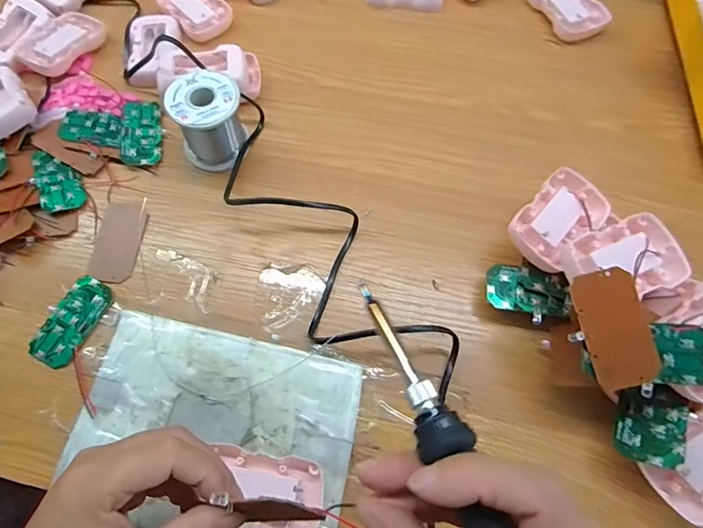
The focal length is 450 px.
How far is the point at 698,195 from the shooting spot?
427 millimetres

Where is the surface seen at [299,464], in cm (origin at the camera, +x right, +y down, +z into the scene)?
(-3.6, 13.7, 30.3)

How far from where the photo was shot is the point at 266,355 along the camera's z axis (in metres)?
0.342

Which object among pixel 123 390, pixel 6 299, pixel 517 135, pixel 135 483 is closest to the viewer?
pixel 135 483

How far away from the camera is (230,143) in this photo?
40.3 cm

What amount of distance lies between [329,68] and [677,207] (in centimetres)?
35.3

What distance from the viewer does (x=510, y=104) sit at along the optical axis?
0.456 metres

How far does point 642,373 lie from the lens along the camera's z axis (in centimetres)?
30.1

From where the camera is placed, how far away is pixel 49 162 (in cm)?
39.6

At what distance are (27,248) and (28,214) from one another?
3.1 centimetres

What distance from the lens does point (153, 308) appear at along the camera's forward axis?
1.166ft

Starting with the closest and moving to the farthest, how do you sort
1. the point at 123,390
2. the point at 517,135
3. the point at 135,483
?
the point at 135,483 < the point at 123,390 < the point at 517,135

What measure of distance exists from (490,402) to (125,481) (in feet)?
0.844

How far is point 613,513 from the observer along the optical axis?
325 mm

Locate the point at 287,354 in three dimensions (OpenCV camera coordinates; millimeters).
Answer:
(-51, 70, 344)

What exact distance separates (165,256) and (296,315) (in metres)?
0.127

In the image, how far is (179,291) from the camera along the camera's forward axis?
1.194ft

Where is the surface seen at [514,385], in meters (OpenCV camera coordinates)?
(0.122, 0.092, 0.351)

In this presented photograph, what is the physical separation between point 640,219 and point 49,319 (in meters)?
0.463

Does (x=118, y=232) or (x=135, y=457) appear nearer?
(x=135, y=457)

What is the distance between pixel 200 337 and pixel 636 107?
1.512ft

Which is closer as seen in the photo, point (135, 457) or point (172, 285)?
point (135, 457)

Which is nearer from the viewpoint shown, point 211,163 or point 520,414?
point 520,414
